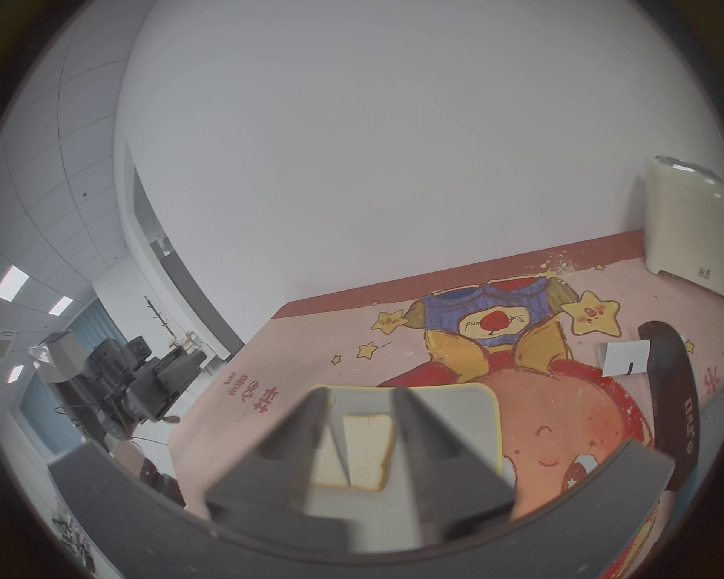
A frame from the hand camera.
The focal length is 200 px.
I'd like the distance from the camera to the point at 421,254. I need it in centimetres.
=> 40.8
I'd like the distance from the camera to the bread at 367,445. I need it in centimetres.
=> 16.9
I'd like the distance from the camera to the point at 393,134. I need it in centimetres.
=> 29.0
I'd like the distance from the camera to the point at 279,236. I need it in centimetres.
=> 53.9
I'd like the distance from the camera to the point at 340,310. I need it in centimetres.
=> 47.1
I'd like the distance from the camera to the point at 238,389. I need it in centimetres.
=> 36.9
